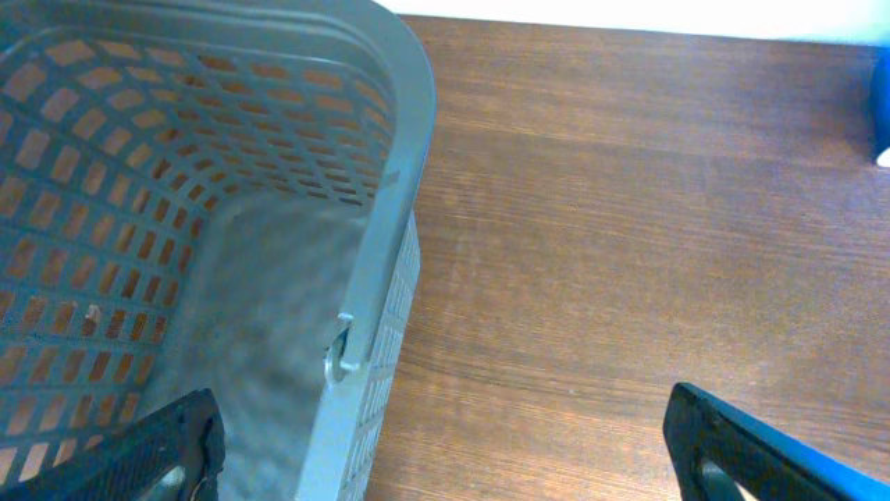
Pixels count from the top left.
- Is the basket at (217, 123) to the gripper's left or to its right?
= left
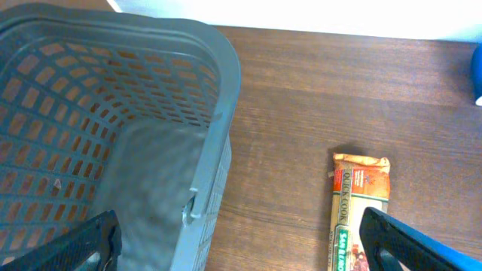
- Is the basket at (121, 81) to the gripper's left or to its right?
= left
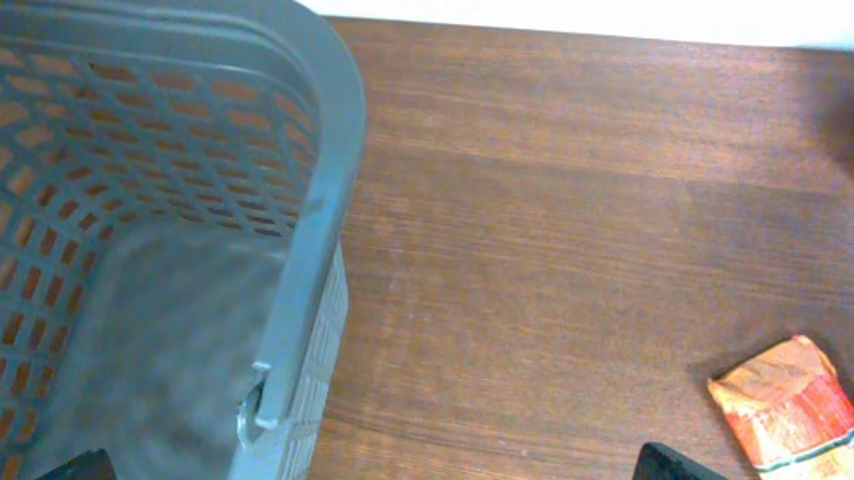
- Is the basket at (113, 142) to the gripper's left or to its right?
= left
